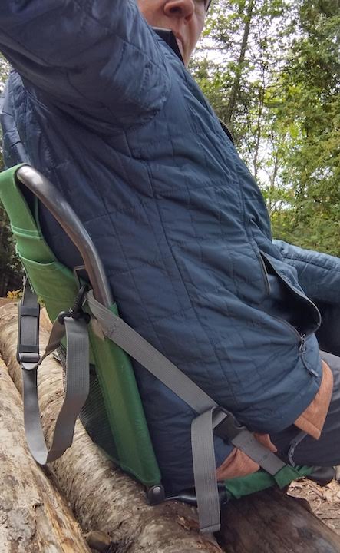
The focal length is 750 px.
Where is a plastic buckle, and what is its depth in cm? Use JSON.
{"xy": [76, 308], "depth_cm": 89.9}
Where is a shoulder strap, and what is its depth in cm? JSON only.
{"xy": [72, 376], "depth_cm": 87.8}
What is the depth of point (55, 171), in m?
0.87
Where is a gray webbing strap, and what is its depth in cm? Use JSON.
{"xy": [196, 404], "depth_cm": 91.4}
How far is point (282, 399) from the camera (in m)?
0.93
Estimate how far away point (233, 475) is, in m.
0.98
